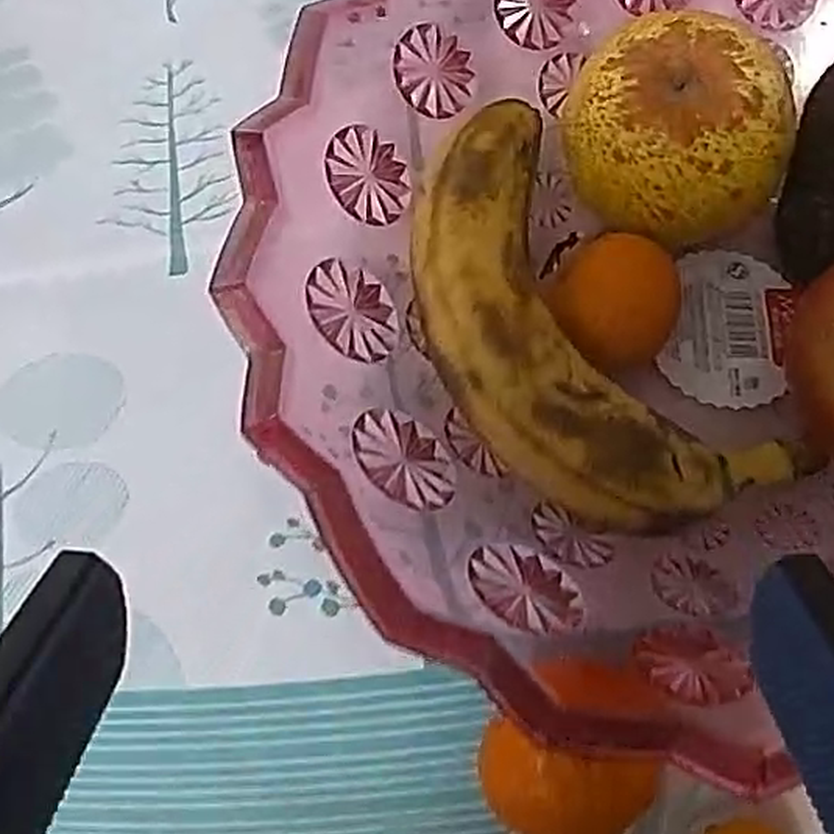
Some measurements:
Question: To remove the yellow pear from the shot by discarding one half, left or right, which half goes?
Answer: right

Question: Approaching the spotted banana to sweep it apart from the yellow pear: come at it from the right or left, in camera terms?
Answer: right

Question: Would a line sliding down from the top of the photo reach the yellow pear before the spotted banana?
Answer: yes

